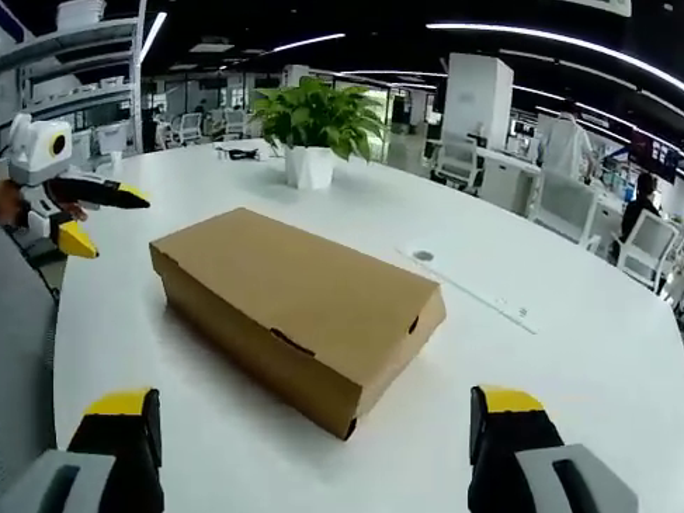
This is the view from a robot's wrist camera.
**Which object lies further away from the lens, the small round disc at pixel x=423, y=255 or the white pot at pixel x=309, y=169?**
the white pot

**How far does the box at pixel x=292, y=309 lie from the point of view of this shot? Measure in cm. Round it.**
23 cm

**Relative to the camera, is pixel x=360, y=398 nearer than pixel x=297, y=316? (yes/no)**
yes

**How far off is the small round disc at pixel x=423, y=255 from pixel x=240, y=429? Measure in cm. Round it.**
43 cm

**does pixel x=438, y=221 sit closer to the lens than pixel x=212, y=62 does
(yes/no)**
yes

**is pixel x=240, y=429 more distant from the lens than pixel x=406, y=114
(yes/no)**
no

**So how far away from us is pixel x=287, y=354 in this picture? Measure in cm. Round it.**
21 cm

